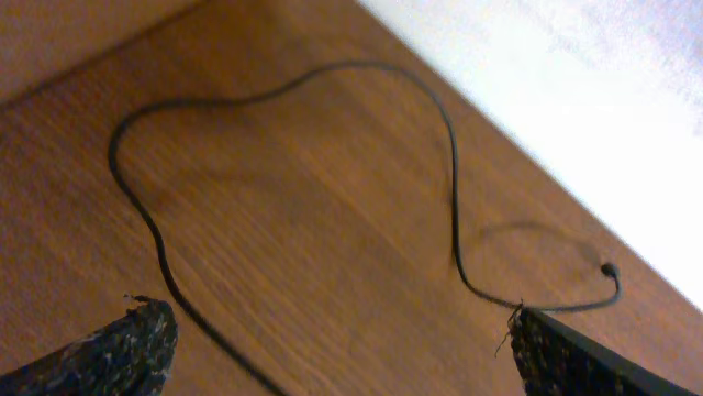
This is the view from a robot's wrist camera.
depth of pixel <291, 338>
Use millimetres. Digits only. 202
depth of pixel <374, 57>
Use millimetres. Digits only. 291
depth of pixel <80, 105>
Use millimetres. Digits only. 212
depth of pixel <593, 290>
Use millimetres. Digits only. 273
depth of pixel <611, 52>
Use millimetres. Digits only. 215
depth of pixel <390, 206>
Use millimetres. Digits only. 249
